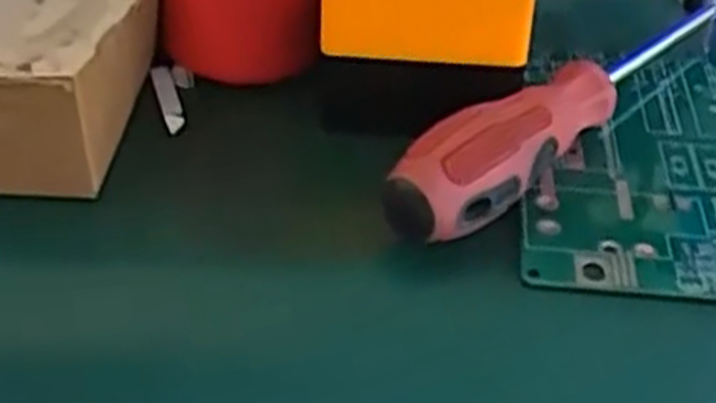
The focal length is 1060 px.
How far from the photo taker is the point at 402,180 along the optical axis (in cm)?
31.8

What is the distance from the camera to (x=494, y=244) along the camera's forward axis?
0.335 meters

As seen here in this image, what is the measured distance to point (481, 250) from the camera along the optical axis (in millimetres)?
332

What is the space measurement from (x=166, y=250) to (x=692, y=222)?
17.2 centimetres

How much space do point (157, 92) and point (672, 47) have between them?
0.681 ft

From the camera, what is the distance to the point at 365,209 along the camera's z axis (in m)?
0.345

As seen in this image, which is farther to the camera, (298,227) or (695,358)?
(298,227)

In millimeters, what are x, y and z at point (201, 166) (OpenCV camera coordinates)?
(-55, -13, 381)

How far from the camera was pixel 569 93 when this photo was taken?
0.365 m

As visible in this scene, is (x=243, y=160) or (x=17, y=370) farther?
(x=243, y=160)

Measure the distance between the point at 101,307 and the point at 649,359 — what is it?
0.560ft

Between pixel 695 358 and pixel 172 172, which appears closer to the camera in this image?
pixel 695 358

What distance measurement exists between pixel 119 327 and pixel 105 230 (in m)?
0.032

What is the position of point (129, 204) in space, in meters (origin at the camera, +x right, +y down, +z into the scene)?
(-0.075, 0.001, 0.359)

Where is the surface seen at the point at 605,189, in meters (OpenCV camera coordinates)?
(0.085, -0.004, 0.360)

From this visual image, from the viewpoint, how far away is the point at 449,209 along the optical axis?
1.039 feet

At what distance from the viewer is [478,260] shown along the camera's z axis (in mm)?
330

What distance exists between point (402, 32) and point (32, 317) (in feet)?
0.489

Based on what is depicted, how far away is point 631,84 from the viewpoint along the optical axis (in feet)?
1.348

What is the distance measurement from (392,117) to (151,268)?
0.324 ft

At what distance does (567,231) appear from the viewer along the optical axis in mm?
342
